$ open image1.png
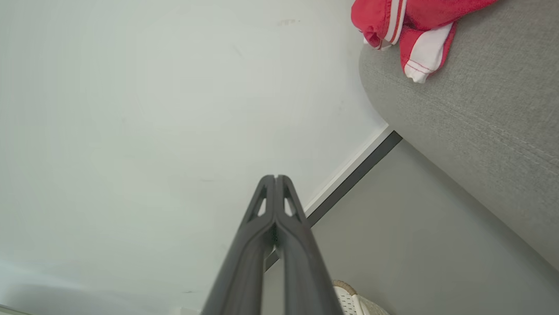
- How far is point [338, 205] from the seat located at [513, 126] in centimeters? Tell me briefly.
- They're about 61.7 centimeters apart.
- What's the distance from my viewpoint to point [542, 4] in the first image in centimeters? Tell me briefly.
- That's 17.7 centimeters.
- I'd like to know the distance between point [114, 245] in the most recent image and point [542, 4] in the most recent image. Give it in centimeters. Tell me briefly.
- Straight line: 98.9 centimeters.
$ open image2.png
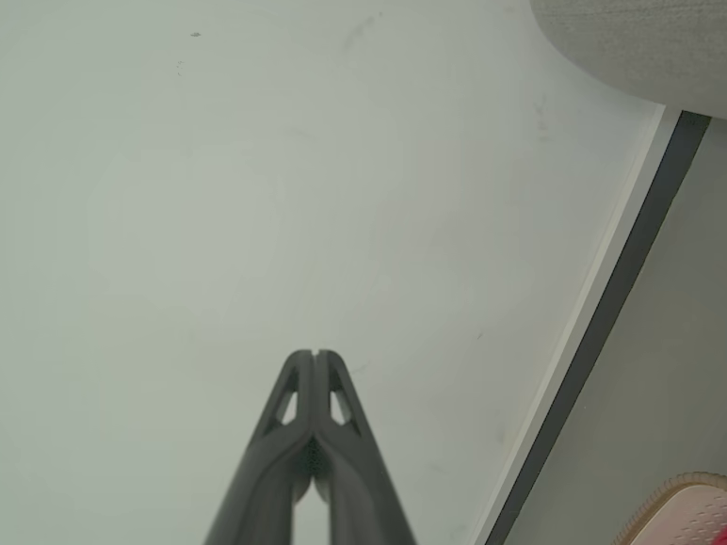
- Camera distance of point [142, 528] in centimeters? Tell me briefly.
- I'd say 76.4 centimeters.
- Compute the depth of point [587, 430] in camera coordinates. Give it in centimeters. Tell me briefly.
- 72.6 centimeters, roughly.
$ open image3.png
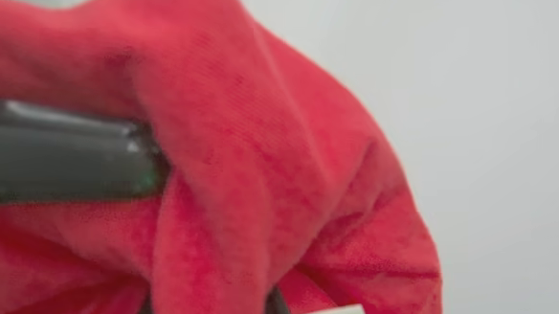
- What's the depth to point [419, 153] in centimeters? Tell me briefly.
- The camera is 60.7 centimeters from point [419, 153].
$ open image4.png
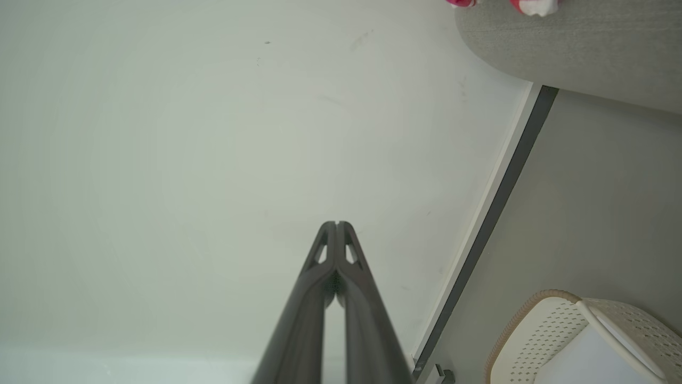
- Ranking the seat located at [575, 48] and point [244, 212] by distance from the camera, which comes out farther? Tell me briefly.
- I think point [244, 212].
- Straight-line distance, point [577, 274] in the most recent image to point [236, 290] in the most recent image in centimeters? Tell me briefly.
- My estimate is 82.3 centimeters.
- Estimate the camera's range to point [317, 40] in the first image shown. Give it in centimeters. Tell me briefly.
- About 54.7 centimeters from the camera.
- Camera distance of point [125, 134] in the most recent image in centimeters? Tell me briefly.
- Somewhere near 51.7 centimeters.
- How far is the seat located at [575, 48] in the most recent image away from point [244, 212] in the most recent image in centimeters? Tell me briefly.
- Approximately 62.3 centimeters.
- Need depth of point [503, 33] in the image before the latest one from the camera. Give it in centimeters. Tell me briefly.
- It's roughly 53.2 centimeters from the lens.
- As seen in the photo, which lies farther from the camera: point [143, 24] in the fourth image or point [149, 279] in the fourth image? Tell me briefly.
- Point [149, 279] in the fourth image is further.
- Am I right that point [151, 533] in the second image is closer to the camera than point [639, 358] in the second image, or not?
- no
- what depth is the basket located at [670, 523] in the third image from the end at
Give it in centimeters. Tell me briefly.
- I'd say 42.8 centimeters.
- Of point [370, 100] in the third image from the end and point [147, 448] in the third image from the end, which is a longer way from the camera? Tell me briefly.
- It would be point [147, 448] in the third image from the end.
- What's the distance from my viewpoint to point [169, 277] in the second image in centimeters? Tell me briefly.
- Looks like 57.7 centimeters.
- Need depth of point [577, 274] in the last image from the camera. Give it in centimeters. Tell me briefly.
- Point [577, 274] in the last image sits about 47.8 centimeters away.
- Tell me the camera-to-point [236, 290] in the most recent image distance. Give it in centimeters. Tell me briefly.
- That's 77.4 centimeters.
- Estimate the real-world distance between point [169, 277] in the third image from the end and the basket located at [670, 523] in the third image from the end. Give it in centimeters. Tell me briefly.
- 61.0 centimeters or so.
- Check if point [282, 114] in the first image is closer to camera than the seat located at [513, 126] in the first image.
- no
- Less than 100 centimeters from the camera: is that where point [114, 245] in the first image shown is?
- yes
